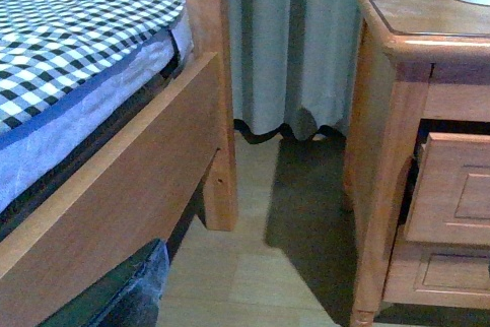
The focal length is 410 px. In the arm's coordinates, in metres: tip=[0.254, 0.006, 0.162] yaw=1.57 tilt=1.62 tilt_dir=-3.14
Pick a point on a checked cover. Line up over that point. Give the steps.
Checked cover: at (58, 45)
Going straight down, the gripper lands: below the picture
Gap right in the picture ≈ -0.199 m
Gap up in the picture ≈ 0.260 m
Picture right, in the arm's axes = (cos(yaw), sin(yaw)) = (cos(1.57), sin(1.57)) = (0.001, 1.000)
Picture up, in the arm's axes = (-sin(yaw), cos(yaw)) = (-1.000, 0.001)
Move = gap right * picture right + gap up * picture up = -0.199 * (0.001, 1.000) + 0.260 * (-1.000, 0.001) = (-0.260, -0.199) m
Goal = tip + move = (0.254, 0.006) + (-0.260, -0.199) = (-0.006, -0.193) m
Length of the move = sqrt((-0.260)^2 + (-0.199)^2) = 0.327 m
Lined up already (within 0.02 m)? 0.327 >= 0.02, so no
